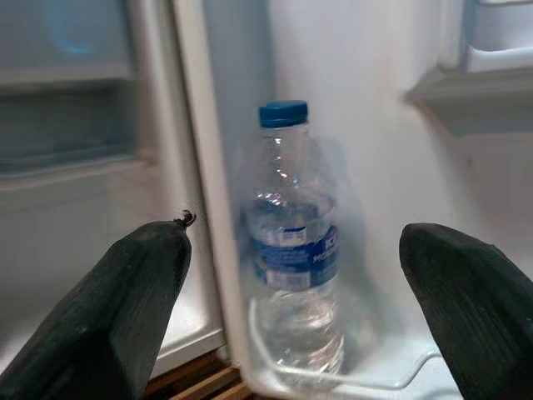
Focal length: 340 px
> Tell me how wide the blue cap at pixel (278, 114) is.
about 0.6 inches
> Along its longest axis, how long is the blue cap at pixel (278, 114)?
about 1.1 inches
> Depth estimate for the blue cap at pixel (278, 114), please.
about 7.5 inches
